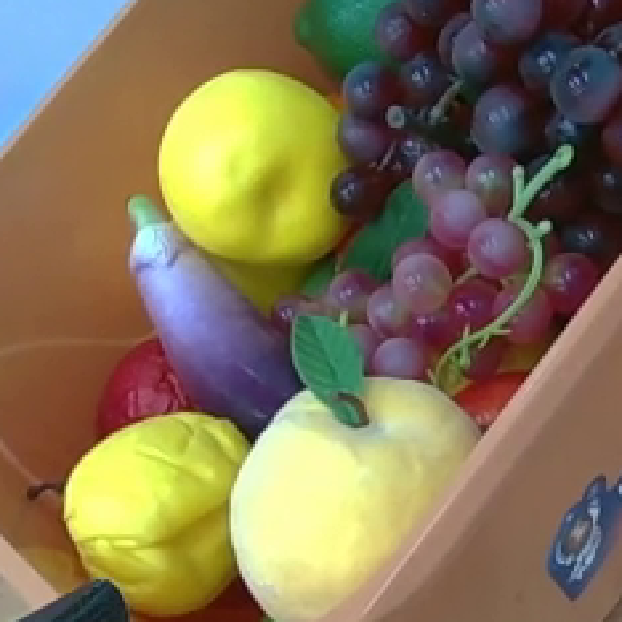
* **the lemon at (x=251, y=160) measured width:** 0.07 m.
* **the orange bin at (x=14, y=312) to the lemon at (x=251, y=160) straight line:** 0.13 m.
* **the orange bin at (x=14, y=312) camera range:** 0.42 m.
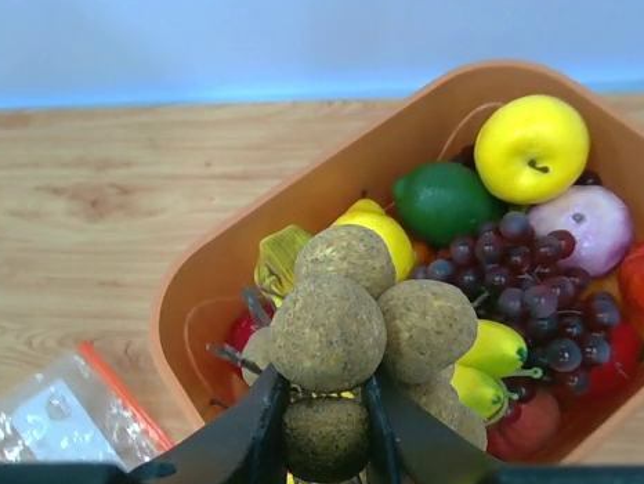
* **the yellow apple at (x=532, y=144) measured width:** 0.08 m.
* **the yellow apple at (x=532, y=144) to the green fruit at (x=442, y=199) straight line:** 0.07 m.
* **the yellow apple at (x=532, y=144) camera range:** 0.37 m.
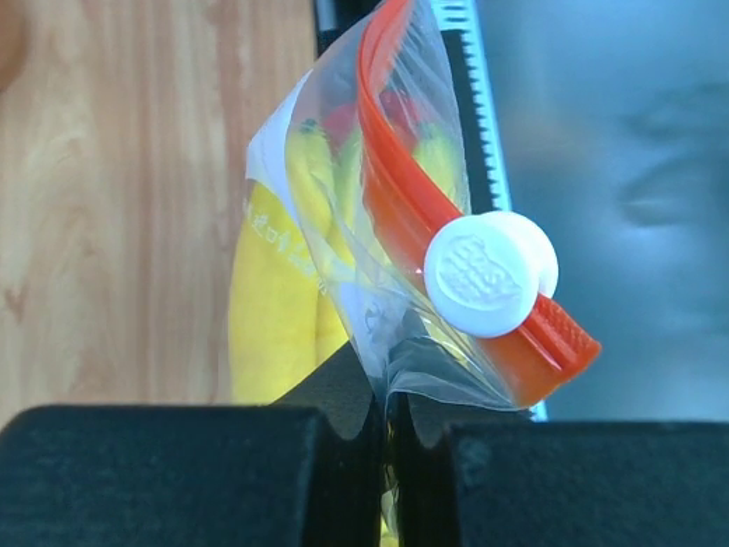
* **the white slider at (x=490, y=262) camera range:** 0.07 m.
